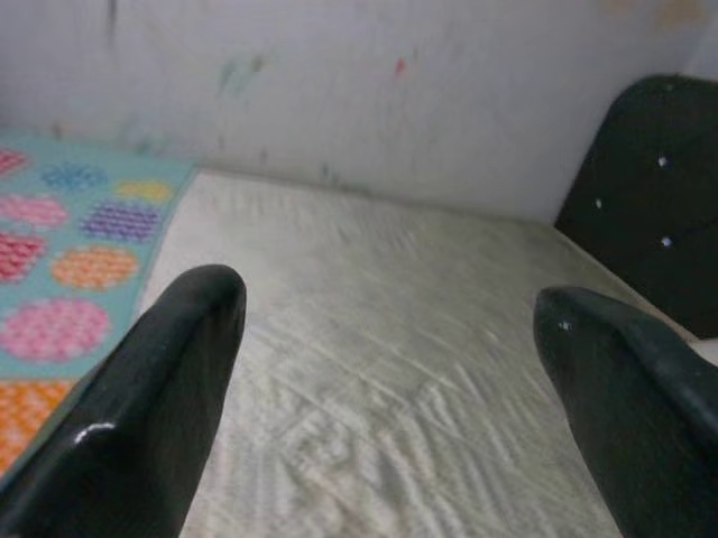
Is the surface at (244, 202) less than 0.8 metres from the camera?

Nope.

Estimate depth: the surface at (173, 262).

0.841 metres.

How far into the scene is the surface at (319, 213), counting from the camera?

1.201 metres.

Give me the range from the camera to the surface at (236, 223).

1.038 metres.

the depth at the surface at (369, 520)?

0.506 metres.

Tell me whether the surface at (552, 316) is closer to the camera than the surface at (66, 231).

Yep.

